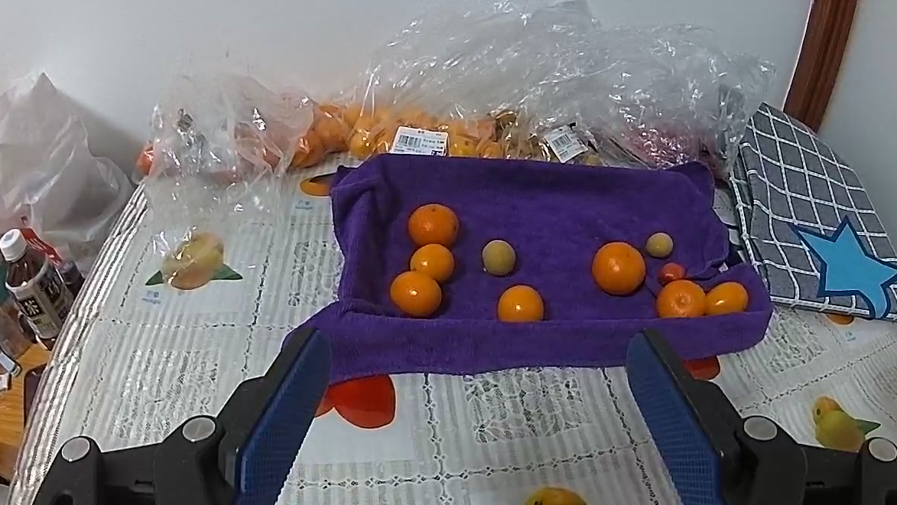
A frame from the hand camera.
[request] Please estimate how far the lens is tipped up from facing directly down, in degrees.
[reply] 49
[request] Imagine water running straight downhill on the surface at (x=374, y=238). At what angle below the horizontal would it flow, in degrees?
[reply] 57
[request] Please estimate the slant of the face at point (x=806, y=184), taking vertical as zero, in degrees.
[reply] 68
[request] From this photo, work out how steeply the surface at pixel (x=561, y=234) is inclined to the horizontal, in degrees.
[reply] 1
